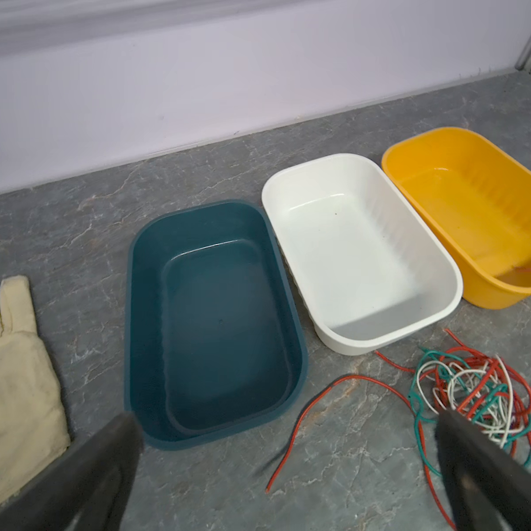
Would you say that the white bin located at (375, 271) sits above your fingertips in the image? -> Yes.
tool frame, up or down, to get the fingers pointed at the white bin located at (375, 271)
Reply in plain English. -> Move down.
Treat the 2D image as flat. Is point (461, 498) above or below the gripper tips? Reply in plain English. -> Point (461, 498) appears below the gripper tips in the 2D image.
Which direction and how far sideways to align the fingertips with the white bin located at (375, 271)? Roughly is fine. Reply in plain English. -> I'd say 0.12 metres right.
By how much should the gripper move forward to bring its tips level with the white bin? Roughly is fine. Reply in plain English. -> Approximately 0.28 metres.
